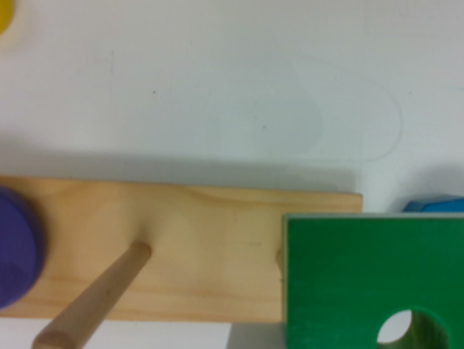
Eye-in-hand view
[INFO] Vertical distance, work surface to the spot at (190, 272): 2 centimetres.
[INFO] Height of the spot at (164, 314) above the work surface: 2 centimetres.
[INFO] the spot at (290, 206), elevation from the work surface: 2 centimetres.
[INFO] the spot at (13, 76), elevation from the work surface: 0 centimetres.
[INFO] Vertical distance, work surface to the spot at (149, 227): 2 centimetres.
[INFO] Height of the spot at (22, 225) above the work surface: 4 centimetres.
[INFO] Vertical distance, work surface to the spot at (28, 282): 4 centimetres.
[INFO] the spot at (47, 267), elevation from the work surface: 2 centimetres.
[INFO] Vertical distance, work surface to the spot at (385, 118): 0 centimetres.
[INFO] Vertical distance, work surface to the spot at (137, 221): 2 centimetres.
